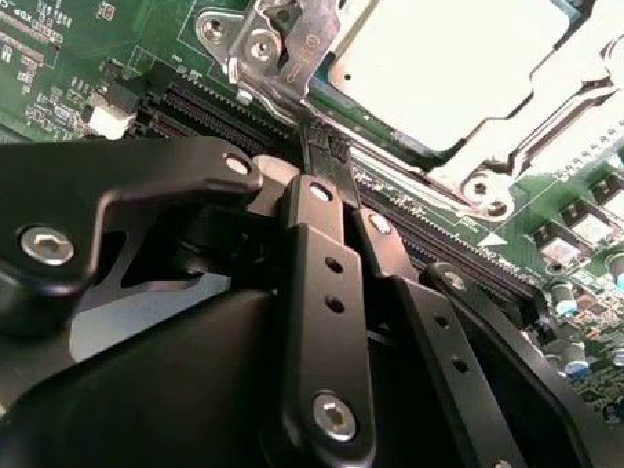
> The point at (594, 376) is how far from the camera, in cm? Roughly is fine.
22 centimeters
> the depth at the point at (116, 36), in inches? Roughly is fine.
6 inches
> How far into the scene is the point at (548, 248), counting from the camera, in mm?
167 millimeters
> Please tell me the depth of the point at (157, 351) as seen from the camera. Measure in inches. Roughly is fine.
3 inches
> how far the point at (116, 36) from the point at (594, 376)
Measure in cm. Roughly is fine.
21 centimeters
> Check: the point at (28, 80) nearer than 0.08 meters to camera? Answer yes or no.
no
